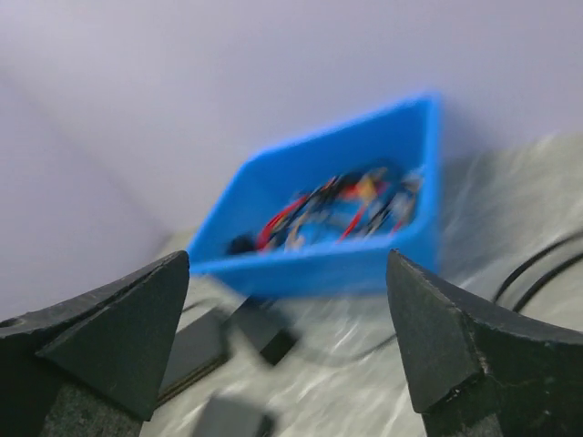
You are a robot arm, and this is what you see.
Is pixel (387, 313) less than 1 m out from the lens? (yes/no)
yes
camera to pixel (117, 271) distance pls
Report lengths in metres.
0.895
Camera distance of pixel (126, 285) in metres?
0.103
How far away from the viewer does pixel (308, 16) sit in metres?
0.511
